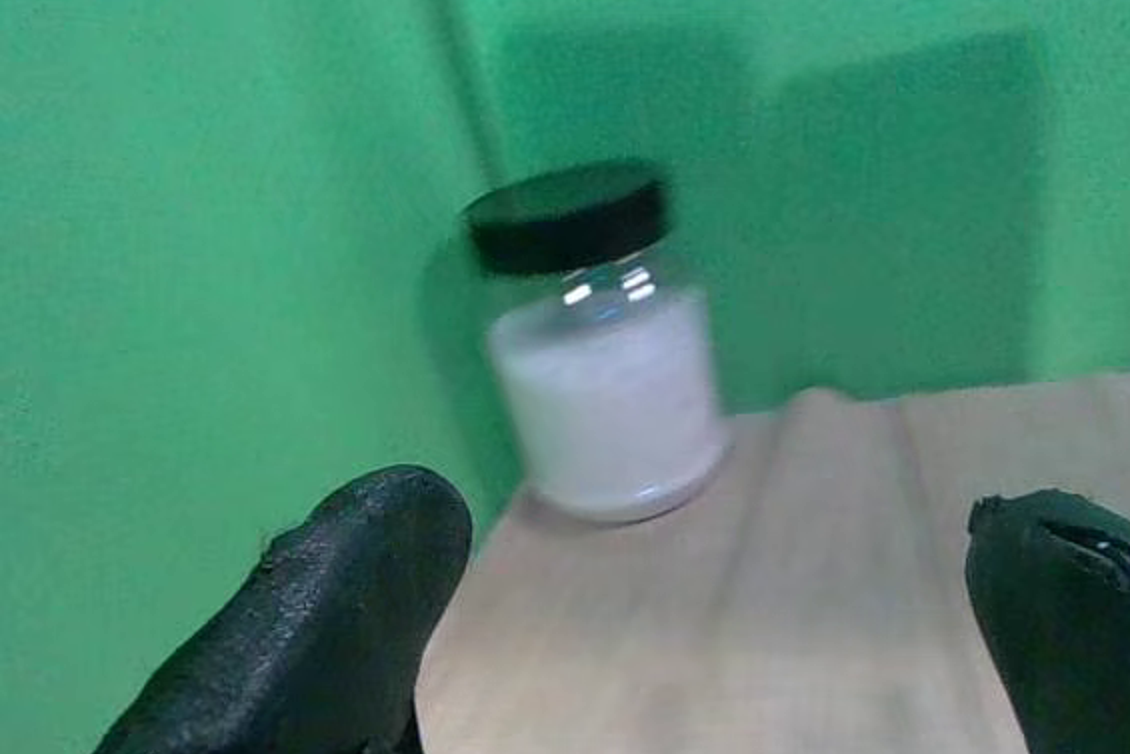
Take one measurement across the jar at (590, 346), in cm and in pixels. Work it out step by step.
Physical size ≈ 10.9 cm
Edges: (494, 367), (707, 322)
Size in pixels = √((707 - 494)² + (367 - 322)²) = 218 px
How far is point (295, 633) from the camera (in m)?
0.06
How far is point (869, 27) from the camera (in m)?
0.38
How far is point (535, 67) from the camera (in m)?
0.41
